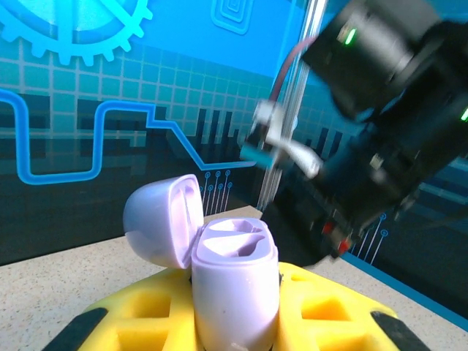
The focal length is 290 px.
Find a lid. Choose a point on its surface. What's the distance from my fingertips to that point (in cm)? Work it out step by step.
Where the fingertips would meet: pixel (237, 279), depth ≈ 9.3 cm
Lid: pixel (163, 212), depth ≈ 6.6 cm
Ahead = object depth − fingertip depth = 6.6 − 9.3 = -2.7 cm
Right of the fingertips ≈ -1.8 cm
Down from the fingertips ≈ -2.6 cm
Straight-line distance = √(ahead² + right² + down²) = √((-2.7)² + (-1.8)² + (-2.6)²) = 4.2 cm
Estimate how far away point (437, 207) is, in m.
0.634
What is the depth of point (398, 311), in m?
0.576
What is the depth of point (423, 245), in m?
0.659
